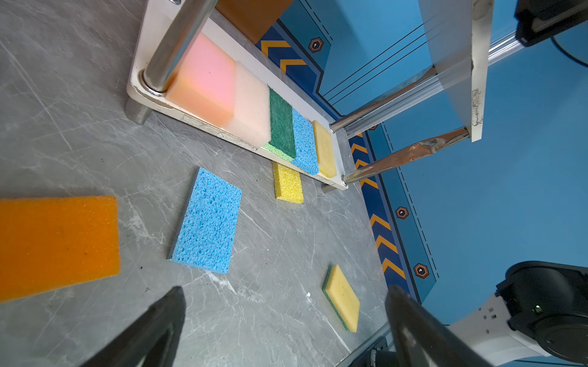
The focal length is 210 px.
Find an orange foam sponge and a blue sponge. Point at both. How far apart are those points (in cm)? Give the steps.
Orange foam sponge: pixel (57, 245), depth ≈ 16.7 cm
Blue sponge: pixel (207, 222), depth ≈ 27.6 cm
Offset in the image plane ≈ 8.0 cm
Depth offset = 27.6 - 16.7 = 10.9 cm
Straight-line distance = √(offset in the image plane² + depth offset²) = √(8.0² + 10.9²) = 13.5 cm
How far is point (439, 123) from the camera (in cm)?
78.7
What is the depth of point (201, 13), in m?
0.161
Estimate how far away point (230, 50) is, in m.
0.352
